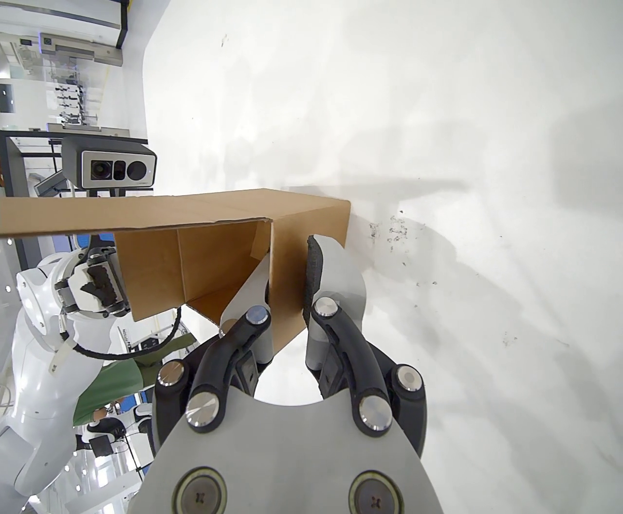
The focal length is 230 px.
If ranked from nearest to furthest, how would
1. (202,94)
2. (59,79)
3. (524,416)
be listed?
(524,416) < (202,94) < (59,79)

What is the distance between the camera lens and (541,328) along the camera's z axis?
0.088m

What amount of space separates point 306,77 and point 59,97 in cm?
515.3

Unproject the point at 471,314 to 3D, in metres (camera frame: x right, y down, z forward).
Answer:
(0.087, 0.032, 0.110)

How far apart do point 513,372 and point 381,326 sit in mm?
70

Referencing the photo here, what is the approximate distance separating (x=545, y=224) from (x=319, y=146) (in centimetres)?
13.5

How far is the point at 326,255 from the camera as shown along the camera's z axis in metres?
0.103

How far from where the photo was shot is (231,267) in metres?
0.203

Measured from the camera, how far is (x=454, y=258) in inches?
4.42

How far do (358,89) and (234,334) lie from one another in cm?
14.9

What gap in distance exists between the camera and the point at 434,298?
0.123 meters

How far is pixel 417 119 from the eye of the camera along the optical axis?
11.4 centimetres

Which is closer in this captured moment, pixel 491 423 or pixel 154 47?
pixel 491 423

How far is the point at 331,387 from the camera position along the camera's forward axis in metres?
0.077

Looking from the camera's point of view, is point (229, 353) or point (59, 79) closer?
point (229, 353)

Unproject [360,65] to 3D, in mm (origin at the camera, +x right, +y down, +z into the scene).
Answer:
(38, -108, 131)

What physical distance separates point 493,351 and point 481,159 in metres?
0.090

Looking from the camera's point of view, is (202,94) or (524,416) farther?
(202,94)

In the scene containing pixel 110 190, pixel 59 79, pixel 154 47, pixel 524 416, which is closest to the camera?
pixel 524 416

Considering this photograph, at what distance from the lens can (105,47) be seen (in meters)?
2.608

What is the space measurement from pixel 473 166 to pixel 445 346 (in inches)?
3.67

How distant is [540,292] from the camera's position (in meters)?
0.088

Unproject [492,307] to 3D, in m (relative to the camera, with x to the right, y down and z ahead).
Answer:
(0.092, 0.027, 0.102)
